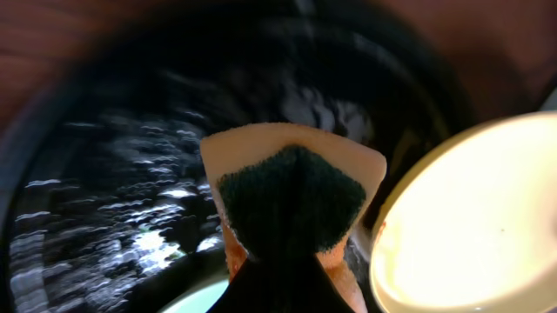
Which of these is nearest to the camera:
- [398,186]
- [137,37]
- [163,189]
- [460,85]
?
[137,37]

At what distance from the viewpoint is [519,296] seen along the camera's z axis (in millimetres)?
241

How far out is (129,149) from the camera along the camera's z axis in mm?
161

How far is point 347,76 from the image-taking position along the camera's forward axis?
19.3 cm

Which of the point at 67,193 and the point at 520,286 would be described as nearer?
the point at 67,193

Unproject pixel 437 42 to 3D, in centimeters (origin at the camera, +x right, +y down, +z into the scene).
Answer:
(11.9, -8.8, 21.3)

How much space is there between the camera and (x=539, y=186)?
0.671 ft

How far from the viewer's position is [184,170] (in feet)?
0.570

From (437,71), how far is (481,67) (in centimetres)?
5.1

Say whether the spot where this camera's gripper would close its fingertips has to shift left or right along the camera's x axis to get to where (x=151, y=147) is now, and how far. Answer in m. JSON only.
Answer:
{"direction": "left", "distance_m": 0.074}

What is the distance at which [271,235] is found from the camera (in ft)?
0.258

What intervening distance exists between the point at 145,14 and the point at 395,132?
0.601 feet

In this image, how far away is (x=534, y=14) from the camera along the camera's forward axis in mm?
238

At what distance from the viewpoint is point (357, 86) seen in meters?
0.197

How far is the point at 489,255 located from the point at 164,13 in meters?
0.290

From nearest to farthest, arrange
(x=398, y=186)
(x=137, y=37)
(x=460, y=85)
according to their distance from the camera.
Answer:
1. (x=137, y=37)
2. (x=398, y=186)
3. (x=460, y=85)

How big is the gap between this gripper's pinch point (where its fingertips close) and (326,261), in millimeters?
18

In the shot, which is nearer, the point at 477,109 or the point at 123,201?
the point at 123,201

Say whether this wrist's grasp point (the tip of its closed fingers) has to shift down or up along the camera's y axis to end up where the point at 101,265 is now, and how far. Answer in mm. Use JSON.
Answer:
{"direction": "down", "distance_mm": 33}

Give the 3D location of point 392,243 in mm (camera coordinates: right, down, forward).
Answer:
(84, 64, 209)

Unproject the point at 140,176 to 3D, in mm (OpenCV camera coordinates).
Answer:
(-83, 11, 166)

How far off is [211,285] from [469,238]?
197mm

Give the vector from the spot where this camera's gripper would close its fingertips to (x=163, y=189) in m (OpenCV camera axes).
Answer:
(-0.071, -0.014, 0.077)

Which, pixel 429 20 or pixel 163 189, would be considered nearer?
pixel 163 189

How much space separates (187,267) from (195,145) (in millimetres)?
84

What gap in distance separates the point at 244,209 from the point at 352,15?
15.6 cm

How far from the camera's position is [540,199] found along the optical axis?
0.209 m
